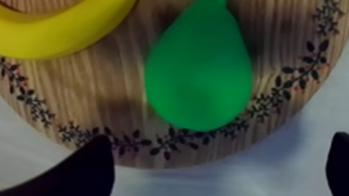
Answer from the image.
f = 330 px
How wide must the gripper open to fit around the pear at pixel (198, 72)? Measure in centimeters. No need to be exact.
7 cm.
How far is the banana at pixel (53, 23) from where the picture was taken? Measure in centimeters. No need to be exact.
20 cm.
